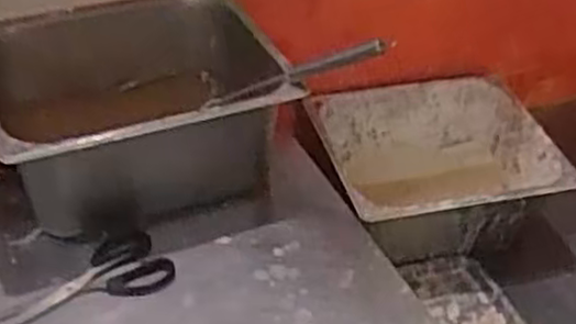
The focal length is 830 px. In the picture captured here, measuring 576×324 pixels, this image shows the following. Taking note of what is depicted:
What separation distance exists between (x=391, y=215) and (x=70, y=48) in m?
0.449

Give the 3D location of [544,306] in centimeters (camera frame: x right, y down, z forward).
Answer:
(36.3, 20.5, 116.6)

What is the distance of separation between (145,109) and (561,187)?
556 millimetres

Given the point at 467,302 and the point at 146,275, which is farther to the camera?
the point at 467,302

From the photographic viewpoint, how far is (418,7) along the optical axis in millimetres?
1285

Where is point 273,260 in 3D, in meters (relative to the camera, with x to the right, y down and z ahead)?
(-0.016, 0.107, 0.896)

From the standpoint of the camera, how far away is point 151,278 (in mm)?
859

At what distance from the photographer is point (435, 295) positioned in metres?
1.158

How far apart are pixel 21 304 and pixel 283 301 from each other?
0.259m

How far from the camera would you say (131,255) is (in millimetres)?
892

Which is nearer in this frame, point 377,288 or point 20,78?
point 377,288

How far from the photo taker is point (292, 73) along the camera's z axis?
892mm

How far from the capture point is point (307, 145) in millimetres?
1173

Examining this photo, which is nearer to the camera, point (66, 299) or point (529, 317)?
point (66, 299)

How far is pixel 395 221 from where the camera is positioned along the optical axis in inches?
41.91

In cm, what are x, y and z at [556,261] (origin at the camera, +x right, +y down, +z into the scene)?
(39.4, 14.7, 121.0)

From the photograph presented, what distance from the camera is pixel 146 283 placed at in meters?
0.857

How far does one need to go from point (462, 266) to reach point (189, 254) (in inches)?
18.10

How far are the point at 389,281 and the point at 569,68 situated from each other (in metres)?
0.800

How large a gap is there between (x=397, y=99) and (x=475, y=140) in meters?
0.158

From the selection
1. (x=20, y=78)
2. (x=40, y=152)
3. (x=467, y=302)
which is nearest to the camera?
(x=40, y=152)

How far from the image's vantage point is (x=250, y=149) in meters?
0.974

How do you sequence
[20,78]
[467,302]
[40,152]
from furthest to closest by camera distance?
1. [467,302]
2. [20,78]
3. [40,152]
